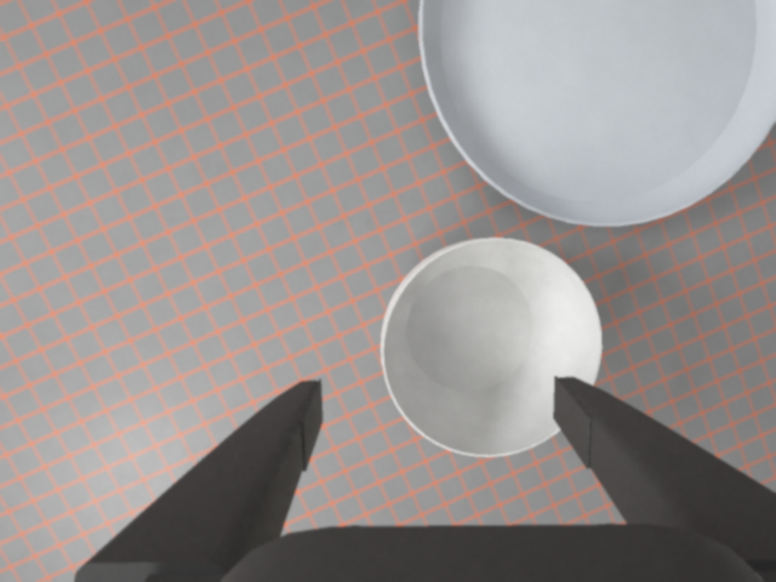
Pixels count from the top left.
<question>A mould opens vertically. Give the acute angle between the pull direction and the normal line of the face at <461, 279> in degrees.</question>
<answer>0 degrees.</answer>
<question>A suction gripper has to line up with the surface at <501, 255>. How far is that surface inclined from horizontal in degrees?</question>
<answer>62 degrees.</answer>
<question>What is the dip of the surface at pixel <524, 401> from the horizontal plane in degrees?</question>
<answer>65 degrees.</answer>
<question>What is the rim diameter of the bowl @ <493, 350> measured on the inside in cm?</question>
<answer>13.9 cm.</answer>
